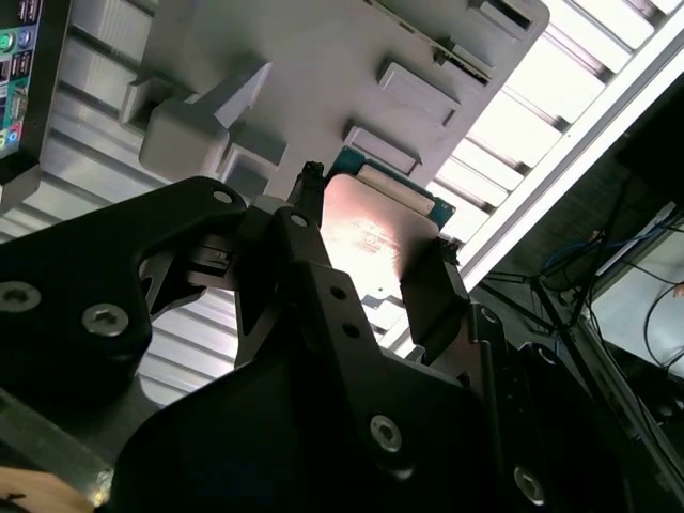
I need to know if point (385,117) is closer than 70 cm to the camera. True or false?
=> True
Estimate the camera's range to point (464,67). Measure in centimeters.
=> 25.9 cm
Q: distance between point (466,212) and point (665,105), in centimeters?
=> 111.5 cm
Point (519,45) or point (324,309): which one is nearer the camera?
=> Point (324,309)
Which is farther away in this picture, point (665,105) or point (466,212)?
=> Point (665,105)
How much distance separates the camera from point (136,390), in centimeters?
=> 6.6 cm
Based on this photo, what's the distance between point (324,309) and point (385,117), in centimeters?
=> 24.6 cm
